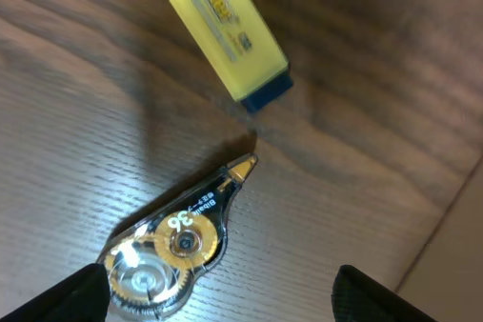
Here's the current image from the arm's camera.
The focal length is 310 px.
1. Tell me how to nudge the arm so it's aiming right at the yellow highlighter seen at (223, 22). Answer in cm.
0.2 centimetres to the right / 7.2 centimetres up
